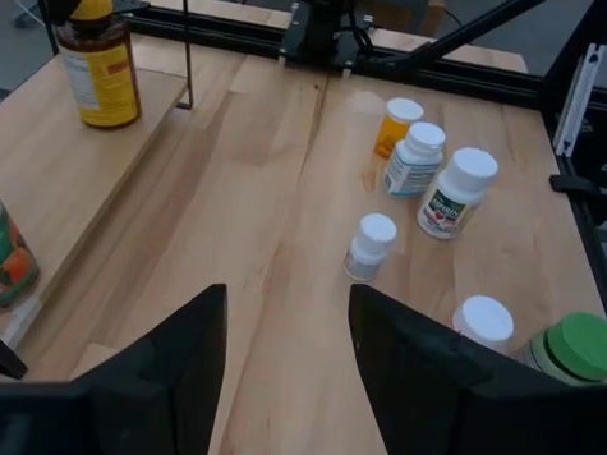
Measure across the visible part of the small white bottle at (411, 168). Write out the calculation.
Real size ≈ 9.0 cm
Edge pixels: (400, 197), (430, 124)
Size in the image = √((430 − 400)² + (197 − 124)²) = 79 px
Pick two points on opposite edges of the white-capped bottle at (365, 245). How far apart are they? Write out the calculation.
Real size ≈ 3.4 cm
Edge pixels: (353, 239), (386, 255)
Size in the image = √((386 − 353)² + (255 − 239)²) = 37 px
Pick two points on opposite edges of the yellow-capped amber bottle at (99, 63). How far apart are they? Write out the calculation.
Real size ≈ 6.8 cm
Edge pixels: (67, 70), (132, 57)
Size in the image = √((132 − 67)² + (70 − 57)²) = 66 px
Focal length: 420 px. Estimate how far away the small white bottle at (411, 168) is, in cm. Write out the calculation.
Depth = focal length × real size ÷ size in the image = 420 × 9.0 ÷ 79 = 47.8 cm
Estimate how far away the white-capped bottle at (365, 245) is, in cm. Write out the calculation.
Depth = focal length × real size ÷ size in the image = 420 × 3.4 ÷ 37 = 38.6 cm
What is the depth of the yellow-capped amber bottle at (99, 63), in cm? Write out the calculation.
Depth = focal length × real size ÷ size in the image = 420 × 6.8 ÷ 66 = 43.3 cm
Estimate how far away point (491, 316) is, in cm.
31.7
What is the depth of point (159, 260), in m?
0.427
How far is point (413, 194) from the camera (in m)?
0.503
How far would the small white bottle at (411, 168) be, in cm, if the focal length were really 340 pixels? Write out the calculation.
Depth = focal length × real size ÷ size in the image = 340 × 9.0 ÷ 79 = 38.7 cm
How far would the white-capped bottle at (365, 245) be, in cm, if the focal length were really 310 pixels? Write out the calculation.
Depth = focal length × real size ÷ size in the image = 310 × 3.4 ÷ 37 = 28.5 cm
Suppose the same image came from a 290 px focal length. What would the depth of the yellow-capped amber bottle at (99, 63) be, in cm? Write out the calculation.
Depth = focal length × real size ÷ size in the image = 290 × 6.8 ÷ 66 = 29.9 cm
